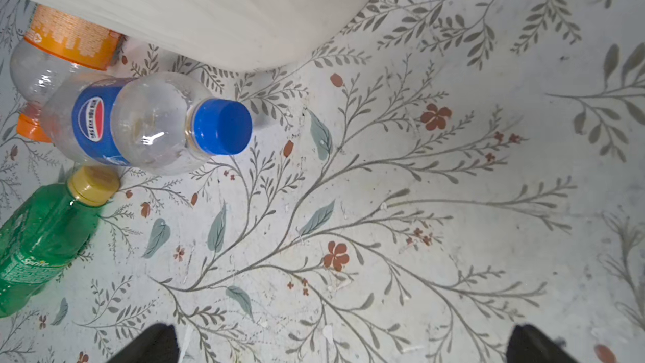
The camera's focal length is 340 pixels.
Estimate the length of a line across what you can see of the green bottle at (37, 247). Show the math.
Real span ≈ 6.2 cm
Endpoints: (10, 217), (60, 271)
Span in the image = √((60 - 10)² + (271 - 217)²) = 74 px
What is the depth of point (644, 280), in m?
0.14
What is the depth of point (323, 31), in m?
0.20
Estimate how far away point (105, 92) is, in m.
0.21
